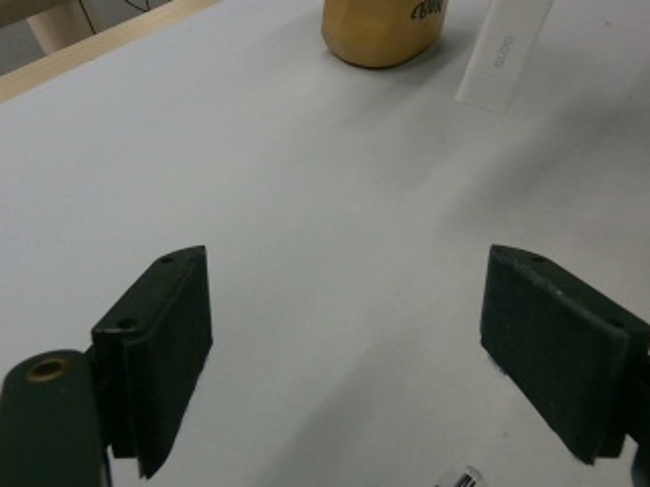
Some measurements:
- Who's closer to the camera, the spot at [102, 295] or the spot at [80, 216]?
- the spot at [102, 295]
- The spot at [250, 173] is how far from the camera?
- roughly 230 millimeters
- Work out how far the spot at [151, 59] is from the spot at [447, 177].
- roughly 239 millimeters
